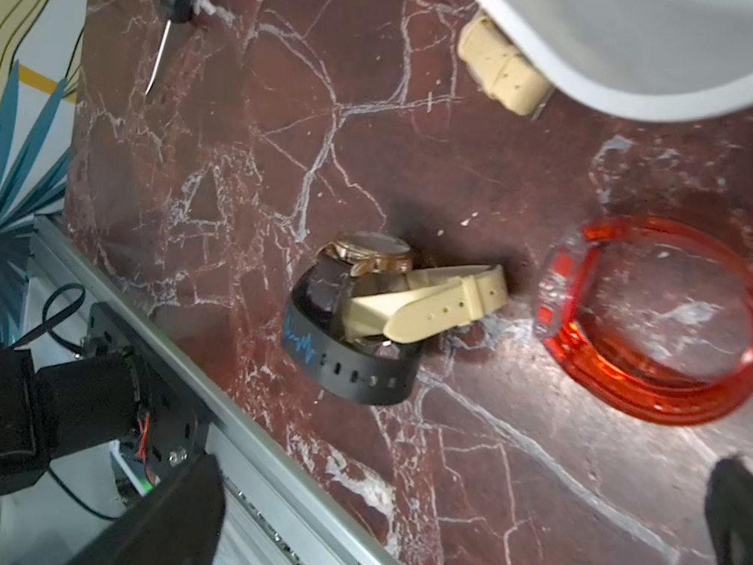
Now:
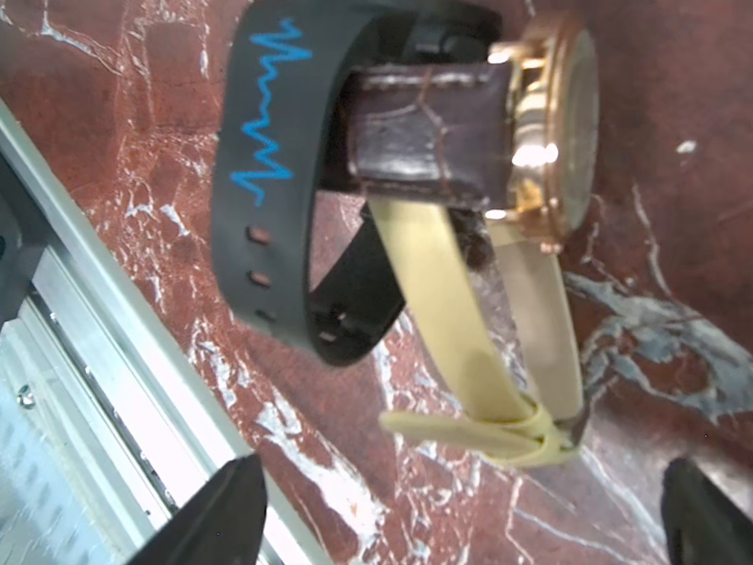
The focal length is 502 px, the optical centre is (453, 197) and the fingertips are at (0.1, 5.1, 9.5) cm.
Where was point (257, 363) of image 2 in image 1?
[319, 434]
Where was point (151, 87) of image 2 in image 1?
[246, 306]
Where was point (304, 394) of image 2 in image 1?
[343, 440]
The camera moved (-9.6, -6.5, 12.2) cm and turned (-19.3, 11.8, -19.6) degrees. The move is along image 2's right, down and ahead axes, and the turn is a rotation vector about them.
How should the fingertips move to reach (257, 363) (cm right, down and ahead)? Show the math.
Match in image 1: (319, 434)
Lens distortion: small, but non-square pixels can throw off triangulation
Estimated depth ≈ 16.8 cm
Right of the camera ≈ -6.6 cm
Down from the camera ≈ 5.2 cm
From the fingertips = (right, down, depth) - fingertips = (-6.6, 5.2, 16.8) - (0.1, 5.1, 9.5) = (-6.7, 0.1, 7.3) cm
Would closing now pinch that exact spot? no
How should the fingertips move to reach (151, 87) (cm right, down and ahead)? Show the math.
Match in image 1: (246, 306)
Lens distortion: small, but non-square pixels can throw off triangulation
Estimated depth ≈ 17.6 cm
Right of the camera ≈ -10.6 cm
Down from the camera ≈ -3.6 cm
From the fingertips = (right, down, depth) - fingertips = (-10.6, -3.6, 17.6) - (0.1, 5.1, 9.5) = (-10.7, -8.7, 8.1) cm
Would closing now pinch that exact spot? no
